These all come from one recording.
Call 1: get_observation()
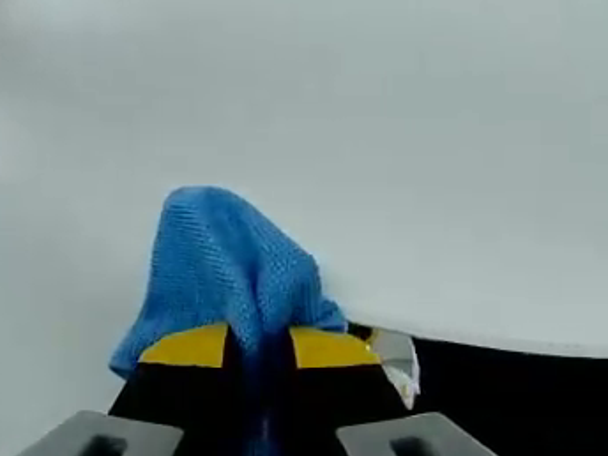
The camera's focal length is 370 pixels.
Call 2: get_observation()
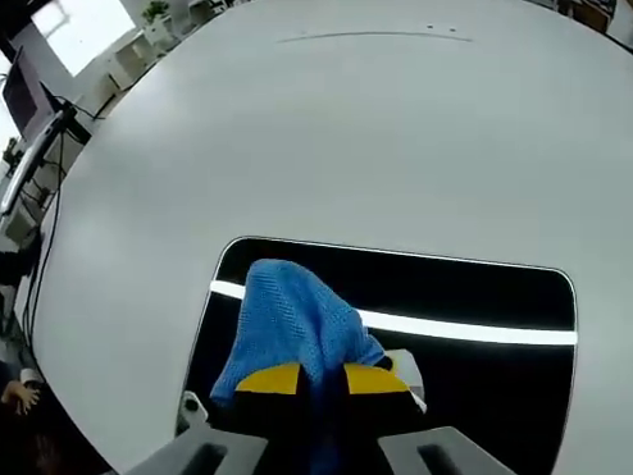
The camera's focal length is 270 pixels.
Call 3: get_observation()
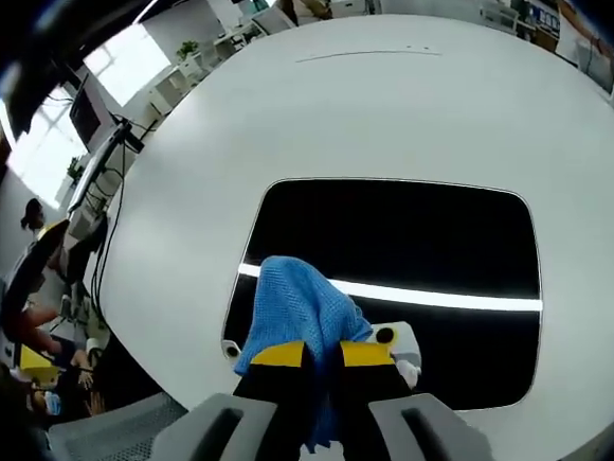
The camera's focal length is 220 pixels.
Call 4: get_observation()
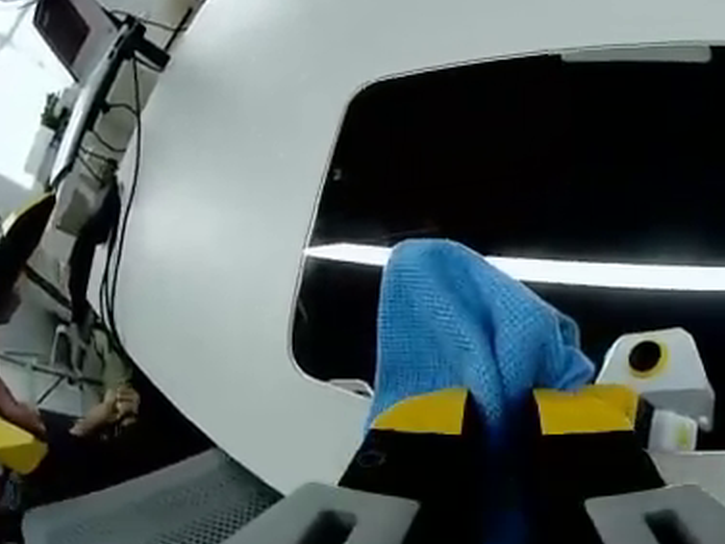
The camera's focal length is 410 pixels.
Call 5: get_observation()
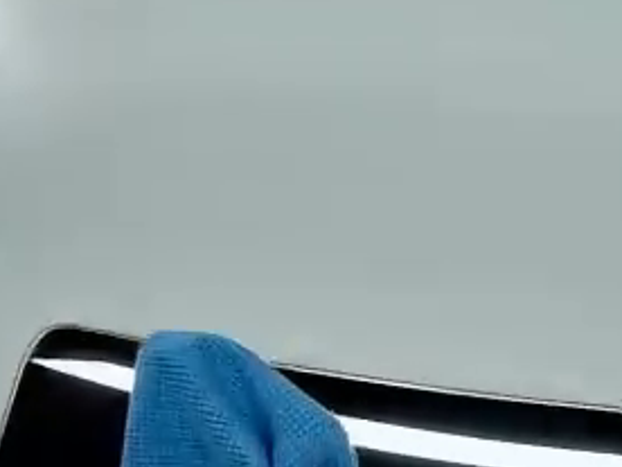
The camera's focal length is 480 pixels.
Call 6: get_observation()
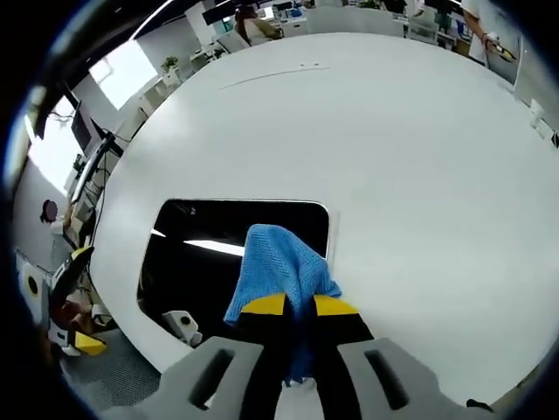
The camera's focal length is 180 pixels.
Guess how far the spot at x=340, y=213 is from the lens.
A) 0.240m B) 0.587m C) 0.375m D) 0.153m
D)
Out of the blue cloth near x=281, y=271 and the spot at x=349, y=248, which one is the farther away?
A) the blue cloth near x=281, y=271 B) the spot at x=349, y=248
B)
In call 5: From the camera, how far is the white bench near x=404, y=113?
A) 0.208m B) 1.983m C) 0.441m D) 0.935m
A)
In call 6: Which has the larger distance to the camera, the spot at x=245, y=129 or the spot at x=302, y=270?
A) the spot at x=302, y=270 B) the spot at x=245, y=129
B)
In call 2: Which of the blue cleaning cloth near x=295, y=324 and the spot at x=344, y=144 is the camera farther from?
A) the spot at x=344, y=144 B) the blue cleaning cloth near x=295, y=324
A)
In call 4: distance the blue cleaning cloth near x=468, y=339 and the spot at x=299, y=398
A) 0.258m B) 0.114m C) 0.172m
B)
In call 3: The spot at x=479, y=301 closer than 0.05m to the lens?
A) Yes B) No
B)
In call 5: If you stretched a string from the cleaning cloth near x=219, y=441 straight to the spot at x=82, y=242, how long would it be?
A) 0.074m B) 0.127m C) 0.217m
B)
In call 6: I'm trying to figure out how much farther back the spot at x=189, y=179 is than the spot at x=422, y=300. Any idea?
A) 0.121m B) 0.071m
A)
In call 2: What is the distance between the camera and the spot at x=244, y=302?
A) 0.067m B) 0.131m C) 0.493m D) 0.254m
B)
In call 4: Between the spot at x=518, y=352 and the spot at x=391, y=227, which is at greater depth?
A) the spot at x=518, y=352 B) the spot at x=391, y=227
B)
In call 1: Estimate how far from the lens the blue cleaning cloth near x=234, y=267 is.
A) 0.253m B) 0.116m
B)
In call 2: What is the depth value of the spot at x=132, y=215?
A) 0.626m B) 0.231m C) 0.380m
B)
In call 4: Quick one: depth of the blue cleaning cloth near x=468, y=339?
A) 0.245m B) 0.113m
B)
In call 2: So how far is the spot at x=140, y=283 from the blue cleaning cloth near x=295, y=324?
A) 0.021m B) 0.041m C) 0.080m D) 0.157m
D)
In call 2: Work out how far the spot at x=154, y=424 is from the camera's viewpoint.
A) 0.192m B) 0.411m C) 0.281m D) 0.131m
D)
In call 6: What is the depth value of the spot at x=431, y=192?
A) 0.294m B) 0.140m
B)
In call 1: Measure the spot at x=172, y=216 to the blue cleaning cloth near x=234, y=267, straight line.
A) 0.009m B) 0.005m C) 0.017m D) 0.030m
D)
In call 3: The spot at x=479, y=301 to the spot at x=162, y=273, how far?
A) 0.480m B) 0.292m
B)
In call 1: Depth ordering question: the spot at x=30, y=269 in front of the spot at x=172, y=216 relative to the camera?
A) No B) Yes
A)
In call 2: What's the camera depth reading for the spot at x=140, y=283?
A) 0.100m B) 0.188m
B)
